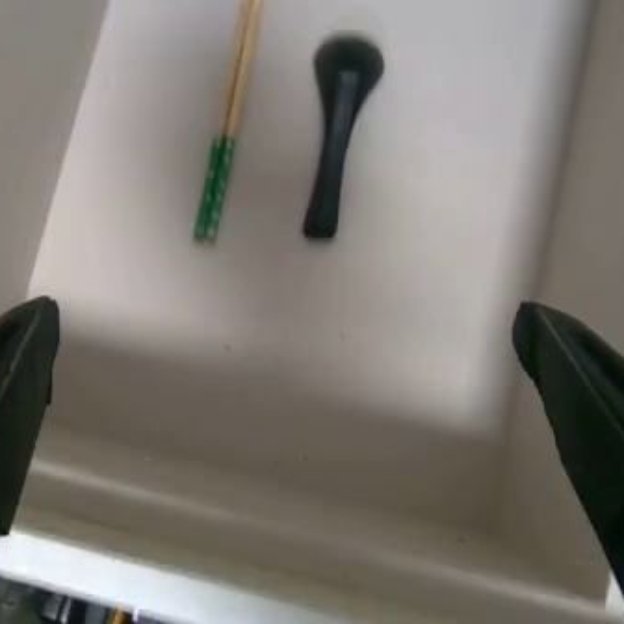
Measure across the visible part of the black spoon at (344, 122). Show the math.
Real span: about 12.4 cm
Opposite edges: (339, 210), (351, 34)
Span in pixels = sqrt((351 - 339)^2 + (210 - 34)^2) = 176 px
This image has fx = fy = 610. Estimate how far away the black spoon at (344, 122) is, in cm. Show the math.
Distance from the camera = focal length * real span / span in pixels = 610 * 12.4 / 176 = 43.0 cm
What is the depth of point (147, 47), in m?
0.434
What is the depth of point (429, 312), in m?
0.416
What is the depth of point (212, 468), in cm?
39.3
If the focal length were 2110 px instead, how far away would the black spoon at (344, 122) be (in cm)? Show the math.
Distance from the camera = focal length * real span / span in pixels = 2110 * 12.4 / 176 = 148.7 cm
